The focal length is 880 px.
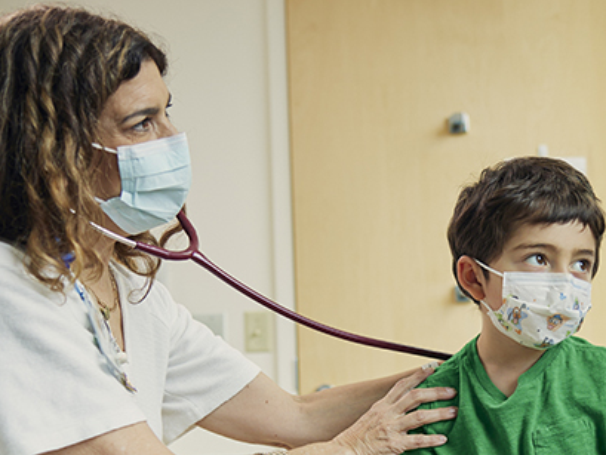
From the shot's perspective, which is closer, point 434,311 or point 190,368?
point 190,368

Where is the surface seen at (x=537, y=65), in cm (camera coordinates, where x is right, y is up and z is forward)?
(74, 52, 273)

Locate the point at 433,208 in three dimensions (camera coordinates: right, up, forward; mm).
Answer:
(411, 61, 2749)

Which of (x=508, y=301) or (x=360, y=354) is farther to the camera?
(x=360, y=354)

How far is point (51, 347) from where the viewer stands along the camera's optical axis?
1.14 meters

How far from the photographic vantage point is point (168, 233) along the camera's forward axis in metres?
1.56

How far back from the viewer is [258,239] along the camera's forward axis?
2.87m

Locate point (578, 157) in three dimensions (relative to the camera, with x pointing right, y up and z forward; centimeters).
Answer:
(86, 22, 266)

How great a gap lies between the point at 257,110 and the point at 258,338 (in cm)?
73

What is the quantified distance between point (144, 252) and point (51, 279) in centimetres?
33

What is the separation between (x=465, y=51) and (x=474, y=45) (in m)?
0.03

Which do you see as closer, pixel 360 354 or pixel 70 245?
pixel 70 245

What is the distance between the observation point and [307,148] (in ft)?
9.28

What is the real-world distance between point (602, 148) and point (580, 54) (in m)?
0.31

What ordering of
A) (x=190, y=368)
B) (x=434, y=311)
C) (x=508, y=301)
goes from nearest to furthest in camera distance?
1. (x=508, y=301)
2. (x=190, y=368)
3. (x=434, y=311)

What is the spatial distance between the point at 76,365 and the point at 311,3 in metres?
1.94

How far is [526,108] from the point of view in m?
2.72

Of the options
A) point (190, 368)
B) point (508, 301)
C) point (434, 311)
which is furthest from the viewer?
point (434, 311)

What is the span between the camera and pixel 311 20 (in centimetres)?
285

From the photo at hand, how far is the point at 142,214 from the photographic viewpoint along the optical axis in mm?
1345

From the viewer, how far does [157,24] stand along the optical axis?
3020mm

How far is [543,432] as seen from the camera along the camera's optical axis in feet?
3.87

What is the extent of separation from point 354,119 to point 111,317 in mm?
1546
